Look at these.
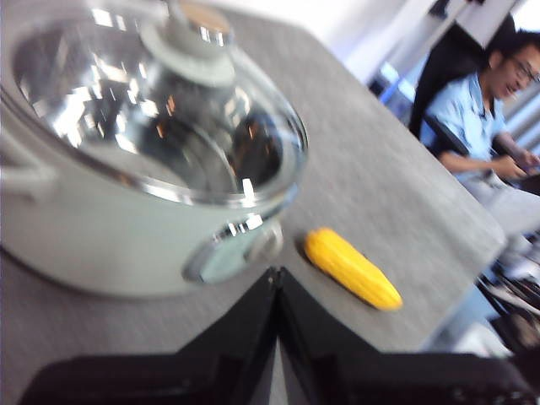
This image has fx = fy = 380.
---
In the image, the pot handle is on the left.
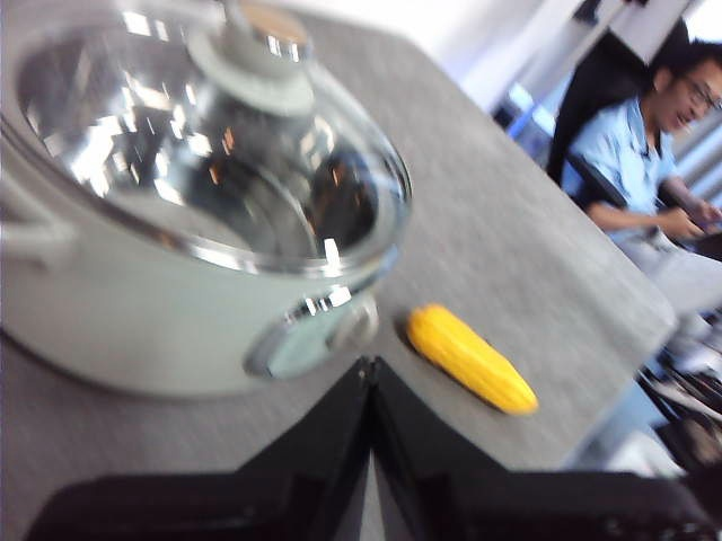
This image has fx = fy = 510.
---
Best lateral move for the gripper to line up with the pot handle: left.
